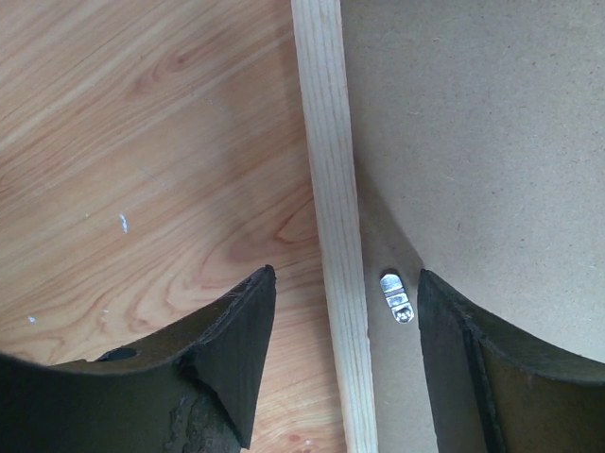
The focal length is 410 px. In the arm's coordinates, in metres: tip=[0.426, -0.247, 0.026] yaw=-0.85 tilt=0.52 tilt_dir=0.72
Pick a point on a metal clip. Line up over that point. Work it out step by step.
Metal clip: pixel (392, 288)
Spot straight below the gripper: (344, 273)
Gap right in the image ≈ 0.018 m
Gap up in the image ≈ -0.008 m
Image right, in the arm's axes = (cos(yaw), sin(yaw)) = (cos(-0.85), sin(-0.85)) = (0.660, -0.751)
Image up, in the arm's axes = (-sin(yaw), cos(yaw)) = (0.751, 0.660)
Move = gap right × image right + gap up × image up = 0.018 × (0.660, -0.751) + (-0.008) × (0.751, 0.660) = (0.006, -0.019) m
Target = tip + move = (0.426, -0.247) + (0.006, -0.019) = (0.432, -0.266) m
Distance to move = √(0.006² + (-0.019)²) = 0.01992 m
Lined up to begin with (within 0.02 m)? 0.01992 < 0.02, so yes
